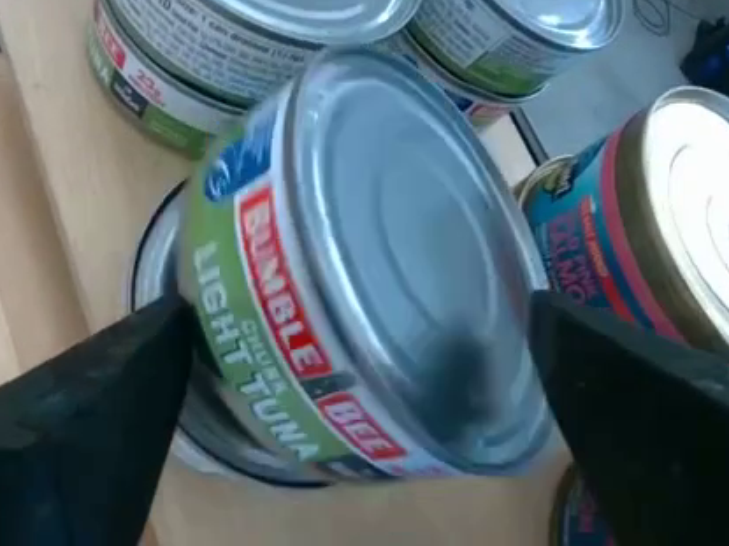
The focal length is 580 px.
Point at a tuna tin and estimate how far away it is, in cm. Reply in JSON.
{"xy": [360, 265], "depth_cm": 9.0}
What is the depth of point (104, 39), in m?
0.161
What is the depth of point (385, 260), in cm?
9.5
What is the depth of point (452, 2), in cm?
17.8
